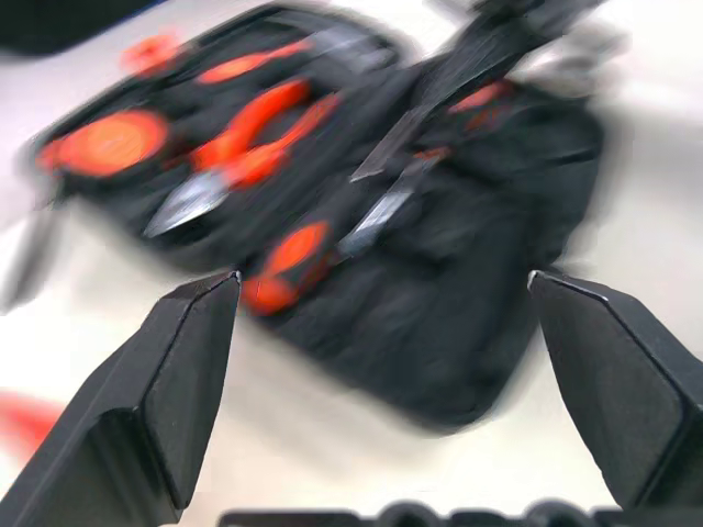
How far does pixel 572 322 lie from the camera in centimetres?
8.6

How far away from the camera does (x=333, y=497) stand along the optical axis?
16.9 cm

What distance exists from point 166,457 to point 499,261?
20.1 cm

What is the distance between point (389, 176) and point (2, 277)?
0.693 ft

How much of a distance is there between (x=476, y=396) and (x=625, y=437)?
107mm

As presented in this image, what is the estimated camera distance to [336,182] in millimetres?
237

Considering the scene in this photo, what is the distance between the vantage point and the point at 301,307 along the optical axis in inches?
7.82

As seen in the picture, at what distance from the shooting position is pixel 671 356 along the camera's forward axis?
0.212ft

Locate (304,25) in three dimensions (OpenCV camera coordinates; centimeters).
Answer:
(-3.7, -19.0, 34.0)

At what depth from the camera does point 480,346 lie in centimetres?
19.7

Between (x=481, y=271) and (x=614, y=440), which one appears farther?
(x=481, y=271)

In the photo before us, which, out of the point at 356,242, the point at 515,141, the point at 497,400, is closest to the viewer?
the point at 497,400

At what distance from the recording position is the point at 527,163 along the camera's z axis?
0.870 feet

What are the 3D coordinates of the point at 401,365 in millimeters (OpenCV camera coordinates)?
(22, 44, 192)

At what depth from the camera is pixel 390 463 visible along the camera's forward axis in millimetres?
178

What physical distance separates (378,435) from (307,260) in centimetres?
8.5

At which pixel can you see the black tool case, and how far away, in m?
(363, 209), 0.235 m
